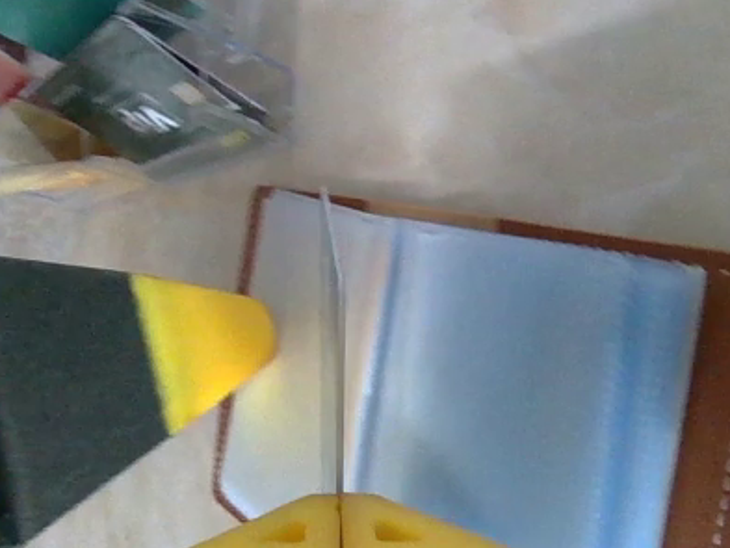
Give me the direct distance from the surface at (398, 246) to the thin pale sheet @ (329, 344). Measure in cm. Answer: 3.5cm
The thin pale sheet @ (329, 344) — depth? Measure in cm. Answer: Looks like 18.7cm.
Quick one: depth of the surface at (10, 220)? Measure in cm. Answer: It's 47.6cm away.
Is the distance from the camera to the surface at (38, 216) greater than the distance to the surface at (173, 10)? Answer: Yes
What's the as-the-crow-flies distance from the surface at (305, 342) to the surface at (38, 216)? Measure in cm. Answer: Close to 29.3cm.
